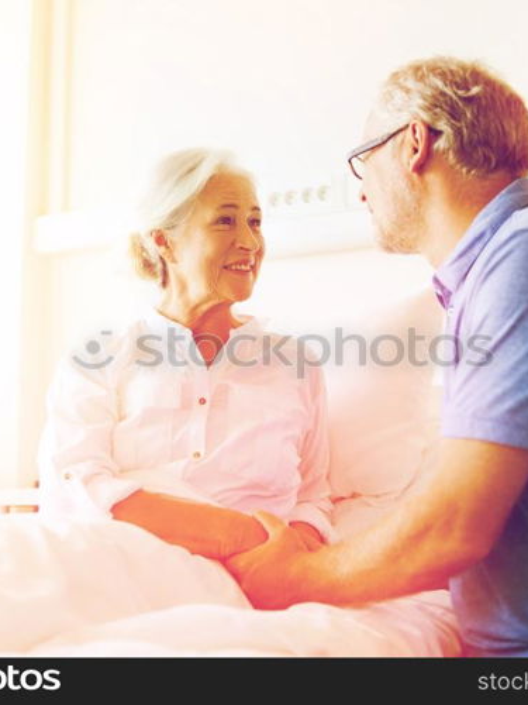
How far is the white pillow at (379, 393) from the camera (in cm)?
154.2
